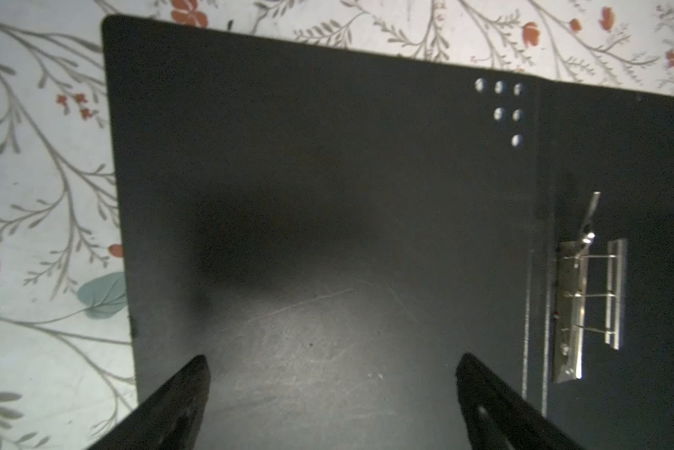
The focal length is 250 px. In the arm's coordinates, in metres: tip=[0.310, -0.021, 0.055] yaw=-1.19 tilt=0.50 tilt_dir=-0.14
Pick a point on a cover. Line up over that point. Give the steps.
Cover: at (323, 175)
Going straight down, the gripper lands at: (308, 323)
Offset right in the image ≈ 0.008 m
Offset up in the image ≈ 0.073 m
Image right, in the arm's axes = (cos(yaw), sin(yaw)) = (cos(-1.19), sin(-1.19)) = (0.372, -0.928)
Image up, in the arm's axes = (-sin(yaw), cos(yaw)) = (0.928, 0.372)
Move = offset right × image right + offset up × image up = 0.008 × (0.372, -0.928) + 0.073 × (0.928, 0.372) = (0.071, 0.020) m
New position = tip + move = (0.310, -0.021) + (0.071, 0.020) = (0.381, -0.001) m
Length of the move = √(0.071² + 0.020²) = 0.074 m
Lined up before moving (within 0.02 m)? 0.074 ≥ 0.02, so no
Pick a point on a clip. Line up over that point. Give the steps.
Clip: at (579, 304)
Going straight down, the gripper lands at: (308, 323)
Offset right in the image ≈ 0.201 m
Offset up in the image ≈ -0.008 m (measured parallel to the ground, though from here the point appears above the landing spot)
Image right, in the arm's axes = (cos(yaw), sin(yaw)) = (cos(-1.19), sin(-1.19)) = (0.372, -0.928)
Image up, in the arm's axes = (-sin(yaw), cos(yaw)) = (0.928, 0.372)
Move = offset right × image right + offset up × image up = 0.201 × (0.372, -0.928) + (-0.008) × (0.928, 0.372) = (0.067, -0.190) m
New position = tip + move = (0.310, -0.021) + (0.067, -0.190) = (0.377, -0.211) m
Length of the move = √(0.067² + (-0.190)²) = 0.201 m
Lined up before moving (within 0.02 m)? 0.201 ≥ 0.02, so no
